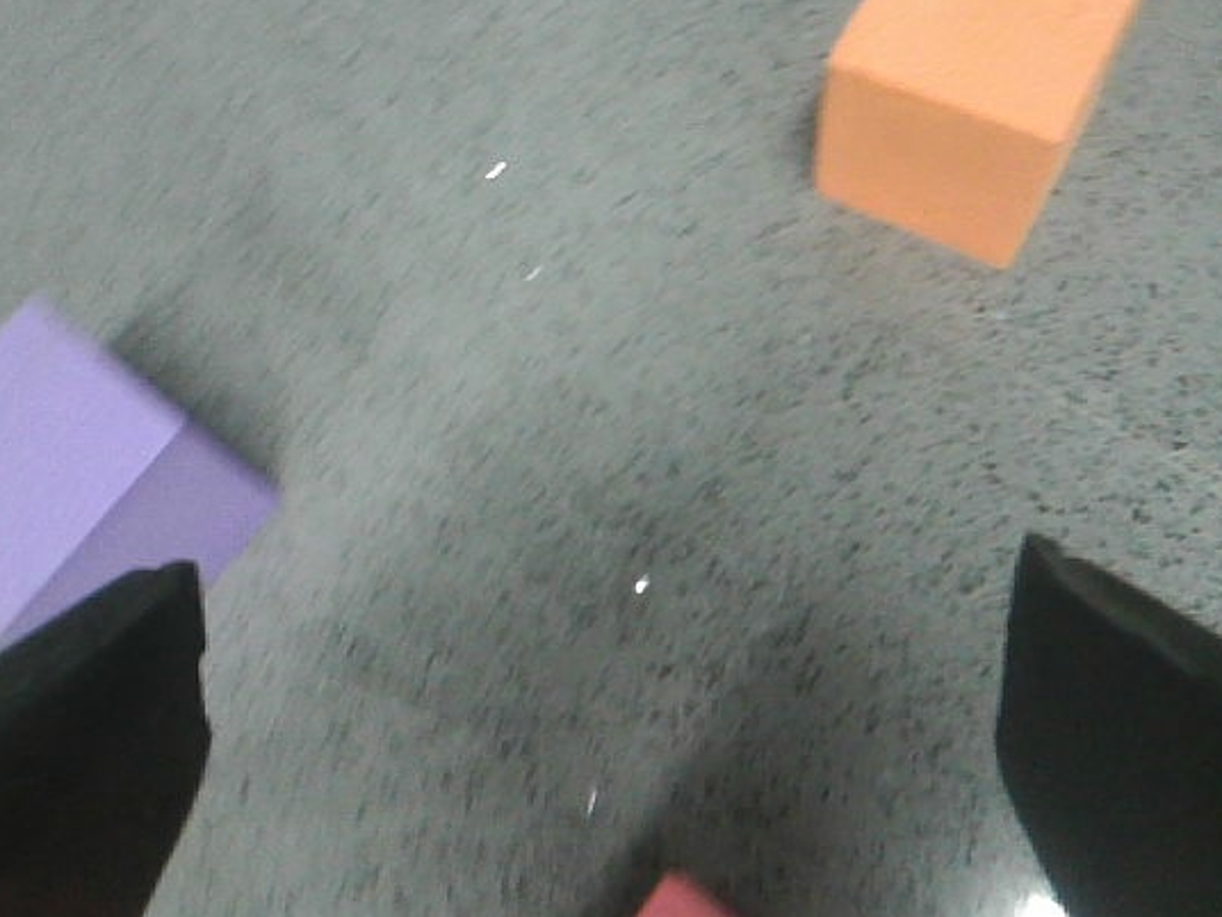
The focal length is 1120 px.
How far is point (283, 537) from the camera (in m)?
0.318
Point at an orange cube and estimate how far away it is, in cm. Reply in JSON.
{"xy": [967, 67], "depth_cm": 27.3}
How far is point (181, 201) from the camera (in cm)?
37.2
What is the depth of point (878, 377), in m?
0.311
